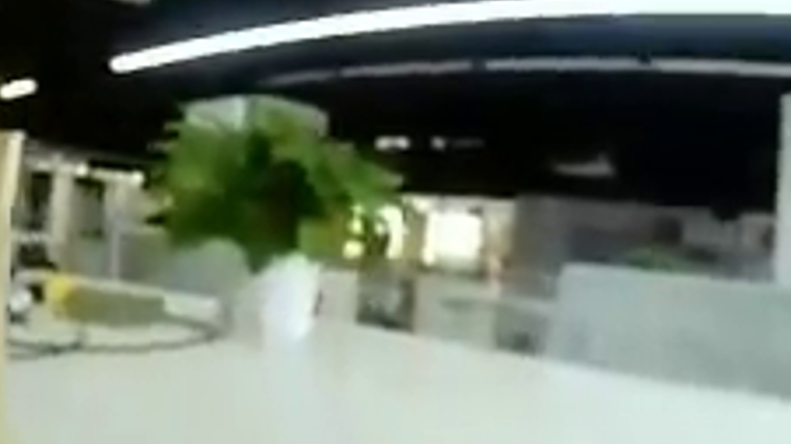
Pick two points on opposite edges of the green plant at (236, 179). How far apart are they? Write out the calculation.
Actual size: about 29.0 cm
Endpoints: (157, 153), (363, 221)
Size in the image = sqrt((363 - 157)^2 + (221 - 153)^2) = 217 px
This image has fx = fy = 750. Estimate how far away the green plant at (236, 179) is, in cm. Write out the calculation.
Distance from the camera = focal length * actual size / size in the image = 750 * 29.0 / 217 = 100.2 cm
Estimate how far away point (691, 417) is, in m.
0.74
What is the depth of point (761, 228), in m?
4.89
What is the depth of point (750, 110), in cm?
488.2
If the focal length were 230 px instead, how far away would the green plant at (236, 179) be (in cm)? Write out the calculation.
Distance from the camera = focal length * actual size / size in the image = 230 * 29.0 / 217 = 30.7 cm
